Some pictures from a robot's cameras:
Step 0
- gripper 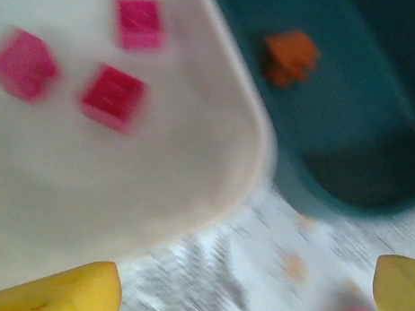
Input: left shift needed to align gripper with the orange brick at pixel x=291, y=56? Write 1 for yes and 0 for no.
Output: 0
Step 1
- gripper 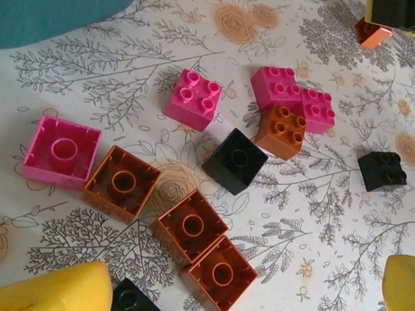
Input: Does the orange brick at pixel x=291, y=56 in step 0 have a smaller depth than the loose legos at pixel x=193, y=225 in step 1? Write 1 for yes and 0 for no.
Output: 0
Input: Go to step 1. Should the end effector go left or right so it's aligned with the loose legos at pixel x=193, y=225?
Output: Left.
